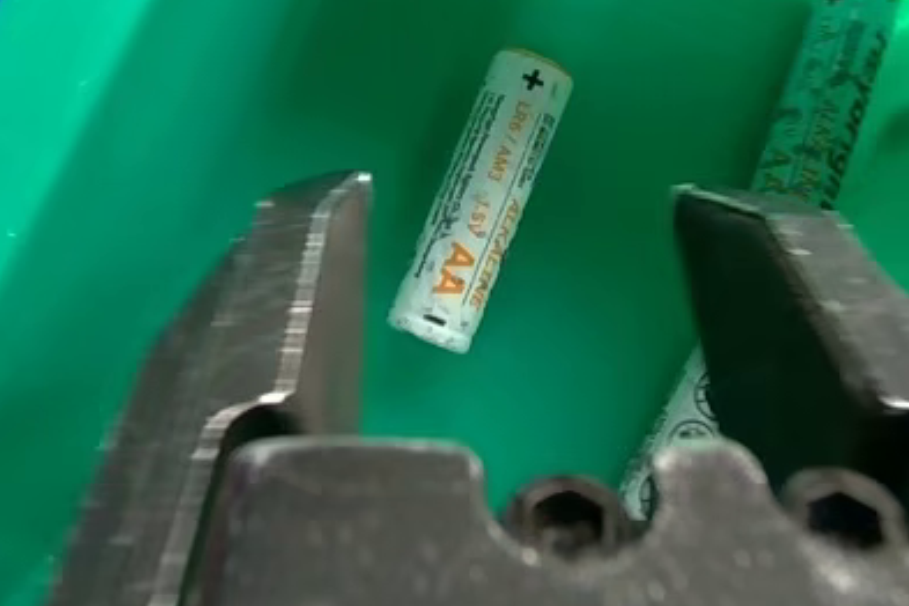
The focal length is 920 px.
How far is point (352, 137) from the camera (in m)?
0.16
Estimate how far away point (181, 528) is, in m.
0.05
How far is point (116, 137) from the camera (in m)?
0.09
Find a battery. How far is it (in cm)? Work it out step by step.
Pixel: (498, 158)
Edges: (425, 340), (538, 56)
Apparent size = sqrt((538 - 425)^2 + (340 - 56)^2) = 306 px
True size: about 5.1 cm
Distance from the camera = focal length * true size / apparent size = 920 * 5.1 / 306 = 15.3 cm
